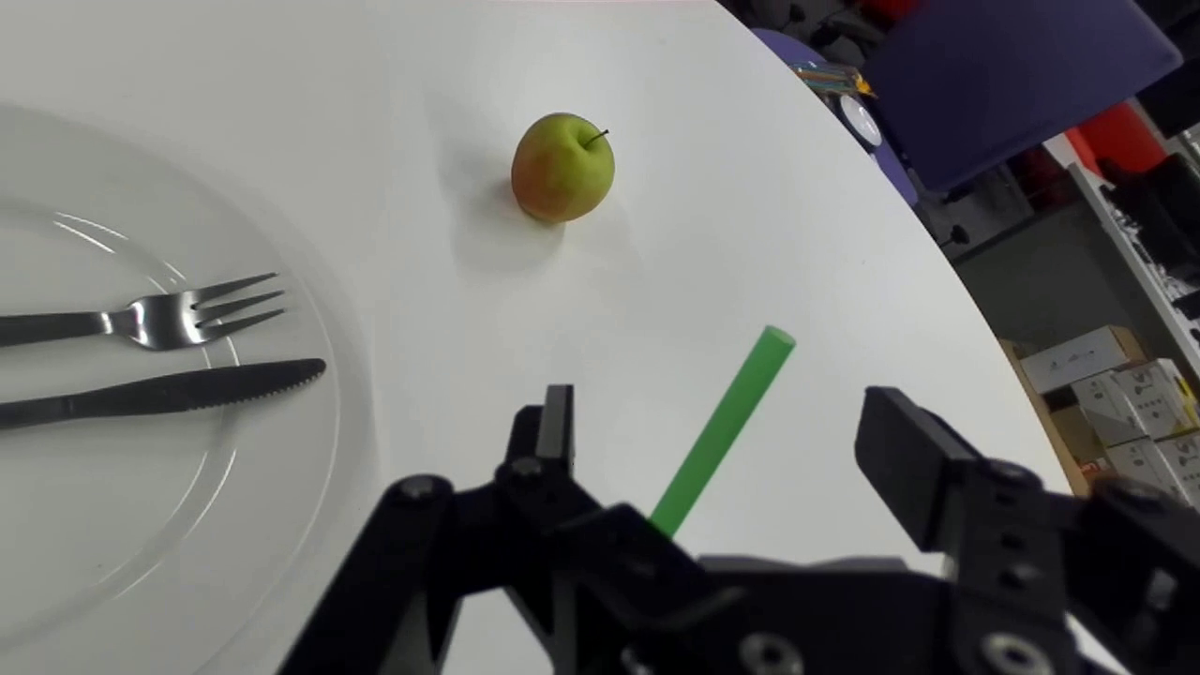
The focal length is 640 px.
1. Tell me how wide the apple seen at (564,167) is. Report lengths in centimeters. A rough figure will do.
7 centimeters
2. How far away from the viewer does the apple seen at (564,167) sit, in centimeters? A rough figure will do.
41 centimeters
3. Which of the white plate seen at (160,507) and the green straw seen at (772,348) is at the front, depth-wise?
the green straw
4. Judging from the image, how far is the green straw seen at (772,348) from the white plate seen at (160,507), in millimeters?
238 millimeters
